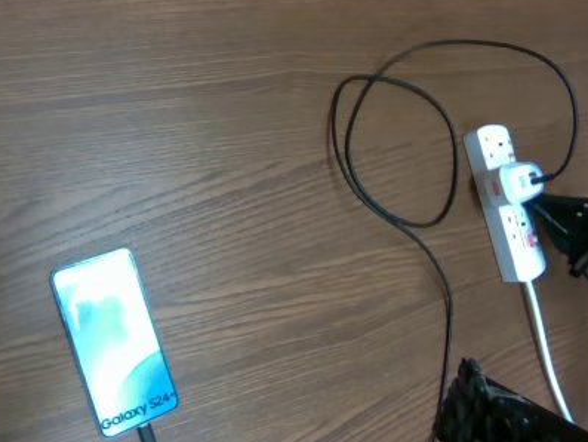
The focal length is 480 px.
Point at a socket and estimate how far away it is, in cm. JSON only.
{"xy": [520, 257], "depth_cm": 61.8}
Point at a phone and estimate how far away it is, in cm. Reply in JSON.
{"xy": [98, 287], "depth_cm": 44.1}
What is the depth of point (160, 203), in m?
0.483
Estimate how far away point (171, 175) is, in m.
0.491
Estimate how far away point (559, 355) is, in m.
0.657
